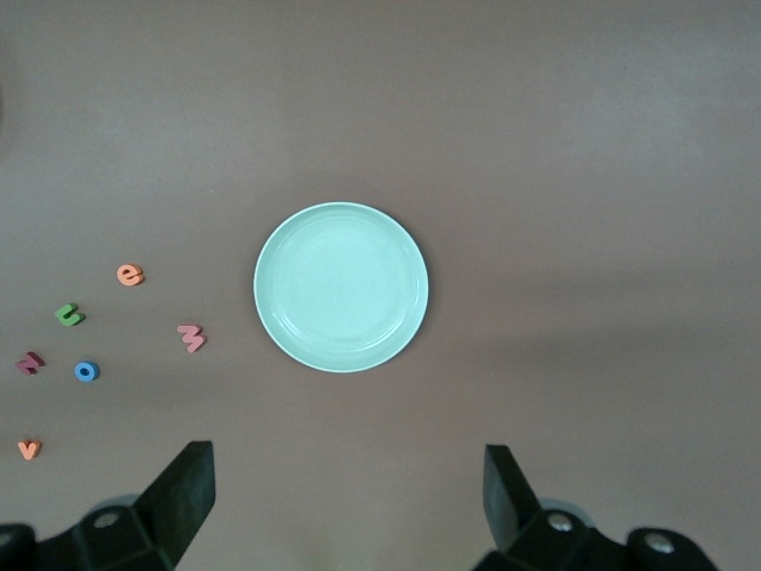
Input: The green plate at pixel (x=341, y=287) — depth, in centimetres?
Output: 54 cm or so.
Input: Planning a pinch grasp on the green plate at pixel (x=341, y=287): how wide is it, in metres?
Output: Somewhere near 0.20 m.
